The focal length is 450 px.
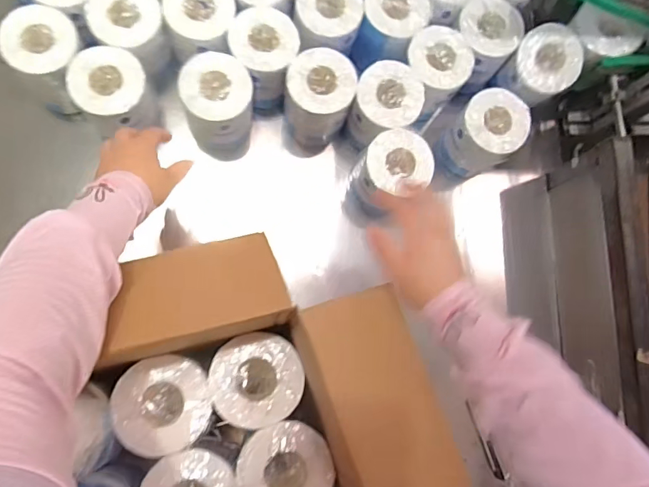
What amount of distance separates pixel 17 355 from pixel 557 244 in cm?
77.7

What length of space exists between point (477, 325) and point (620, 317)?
0.39 m

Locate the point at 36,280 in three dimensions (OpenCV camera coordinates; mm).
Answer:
(-206, 27, 314)

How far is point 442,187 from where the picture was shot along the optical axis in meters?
0.84

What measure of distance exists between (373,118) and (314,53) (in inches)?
4.99

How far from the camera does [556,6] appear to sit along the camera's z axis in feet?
2.66

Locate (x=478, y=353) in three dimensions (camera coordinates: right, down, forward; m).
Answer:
(0.131, 0.096, 0.391)

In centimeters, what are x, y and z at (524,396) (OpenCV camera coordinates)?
(16.3, 12.6, 37.1)

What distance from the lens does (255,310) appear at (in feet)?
1.27

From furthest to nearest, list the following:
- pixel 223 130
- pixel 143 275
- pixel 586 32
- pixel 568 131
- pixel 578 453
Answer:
pixel 568 131 → pixel 586 32 → pixel 223 130 → pixel 143 275 → pixel 578 453

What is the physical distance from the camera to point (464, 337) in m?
0.40

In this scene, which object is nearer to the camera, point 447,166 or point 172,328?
point 172,328

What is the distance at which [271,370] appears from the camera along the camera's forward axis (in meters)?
0.47

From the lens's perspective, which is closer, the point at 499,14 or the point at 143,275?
the point at 143,275

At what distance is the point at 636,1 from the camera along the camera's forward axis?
0.70 metres

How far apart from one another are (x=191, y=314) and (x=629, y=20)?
758 mm

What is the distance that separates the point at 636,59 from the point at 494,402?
621 millimetres

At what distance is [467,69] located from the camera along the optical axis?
2.325 ft

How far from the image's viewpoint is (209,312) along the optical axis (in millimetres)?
387

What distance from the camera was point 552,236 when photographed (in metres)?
0.80

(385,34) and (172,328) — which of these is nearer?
(172,328)

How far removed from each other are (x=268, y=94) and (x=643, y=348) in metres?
0.65

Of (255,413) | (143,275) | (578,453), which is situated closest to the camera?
(578,453)
